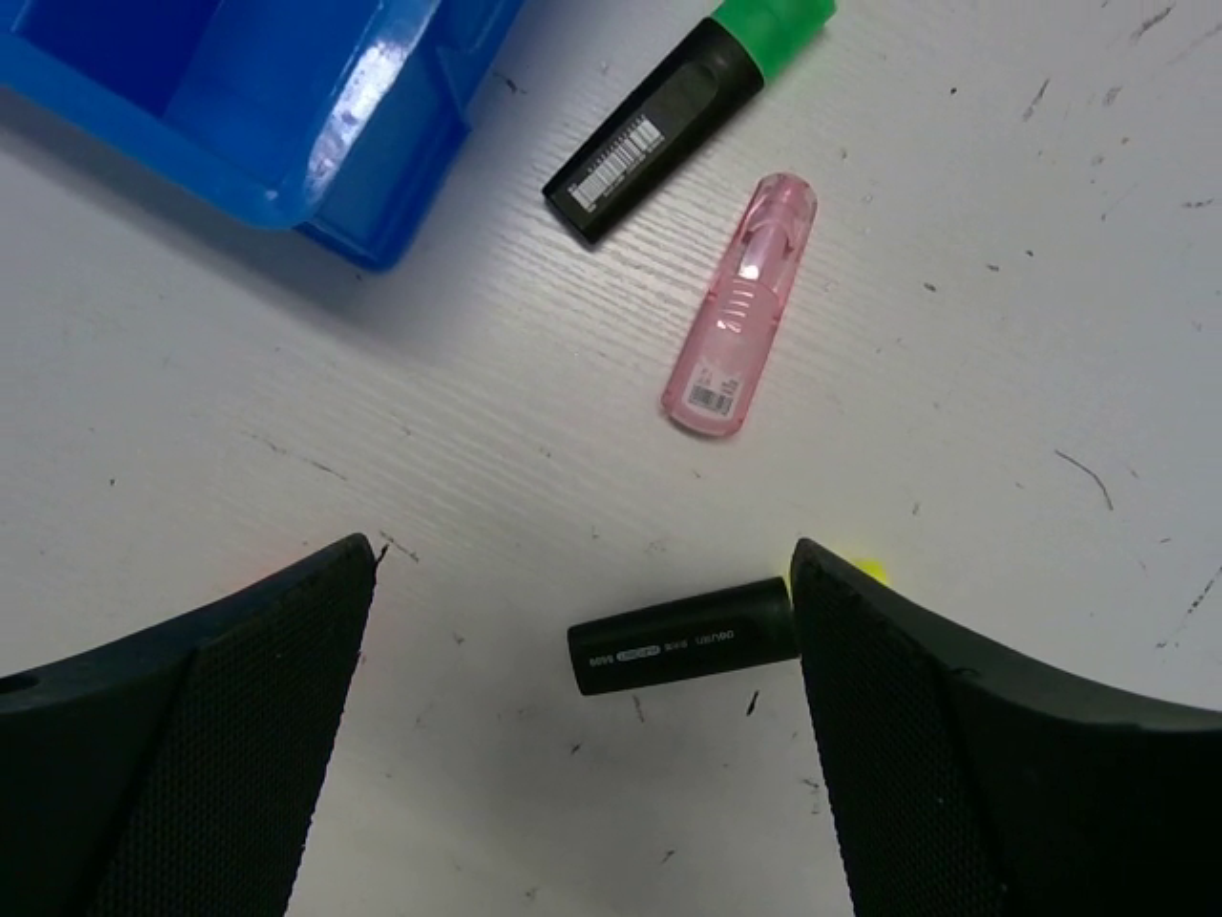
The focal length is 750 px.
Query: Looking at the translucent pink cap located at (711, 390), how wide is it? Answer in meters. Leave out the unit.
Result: 0.024
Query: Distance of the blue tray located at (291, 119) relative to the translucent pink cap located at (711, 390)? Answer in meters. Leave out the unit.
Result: 0.157
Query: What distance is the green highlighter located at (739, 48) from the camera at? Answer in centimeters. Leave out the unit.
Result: 22.2
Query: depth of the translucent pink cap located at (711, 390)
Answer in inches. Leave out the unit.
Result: 9.1
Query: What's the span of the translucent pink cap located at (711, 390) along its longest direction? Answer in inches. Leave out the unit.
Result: 3.3
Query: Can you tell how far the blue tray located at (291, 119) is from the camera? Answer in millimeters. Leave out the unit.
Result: 232
